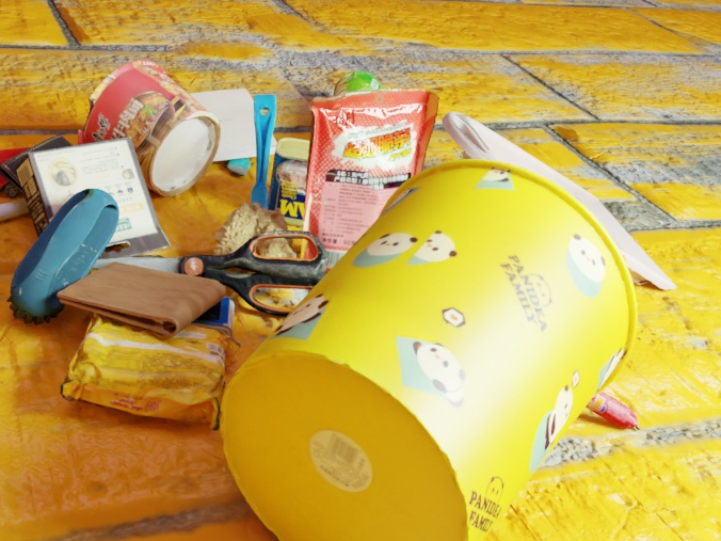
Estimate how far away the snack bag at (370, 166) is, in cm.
95.5
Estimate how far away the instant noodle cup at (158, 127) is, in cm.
111.6
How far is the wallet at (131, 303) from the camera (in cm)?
85.2
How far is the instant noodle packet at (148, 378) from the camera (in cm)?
79.2
